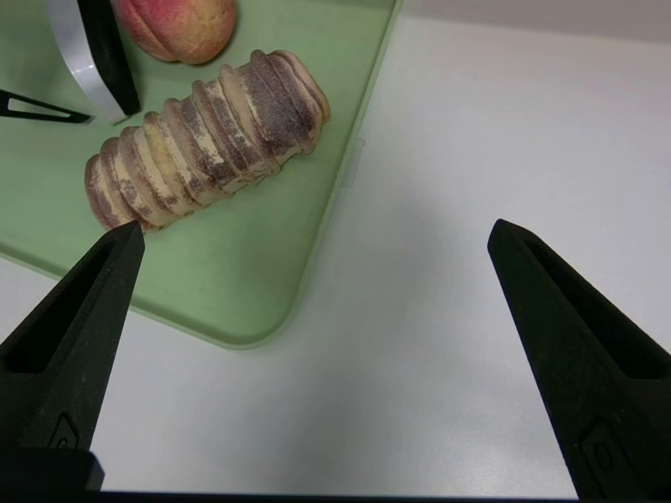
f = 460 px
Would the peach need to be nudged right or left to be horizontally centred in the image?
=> Right
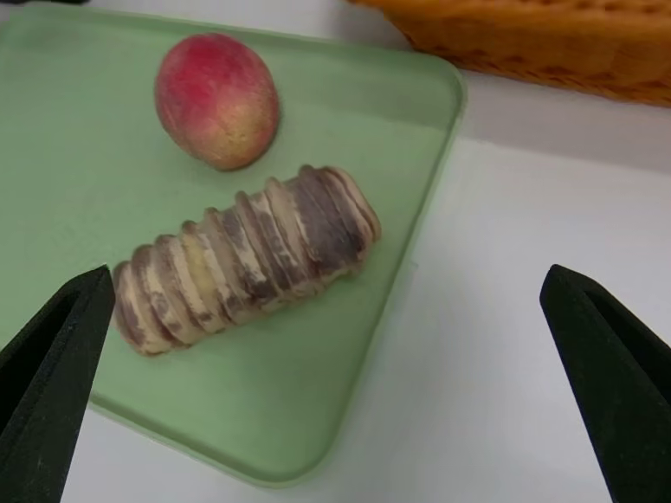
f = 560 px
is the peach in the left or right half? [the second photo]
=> Left
